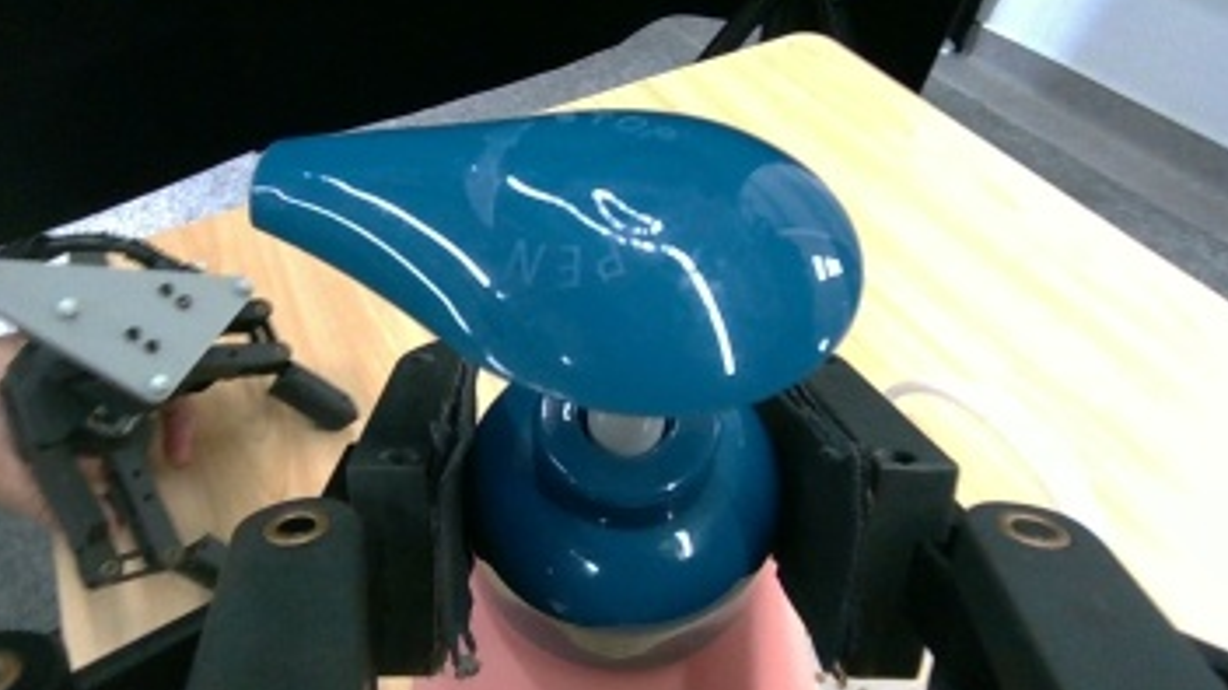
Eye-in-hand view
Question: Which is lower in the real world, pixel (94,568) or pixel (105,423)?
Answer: pixel (94,568)

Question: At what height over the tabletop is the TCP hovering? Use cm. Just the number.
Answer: 22.3

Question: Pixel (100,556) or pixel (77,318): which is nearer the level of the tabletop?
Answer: pixel (100,556)

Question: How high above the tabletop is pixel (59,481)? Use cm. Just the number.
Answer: 7.7

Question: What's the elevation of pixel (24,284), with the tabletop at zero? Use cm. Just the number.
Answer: 15.1

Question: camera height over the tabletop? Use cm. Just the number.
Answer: 31.4

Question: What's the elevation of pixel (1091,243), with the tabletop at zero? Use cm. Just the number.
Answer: 0.0

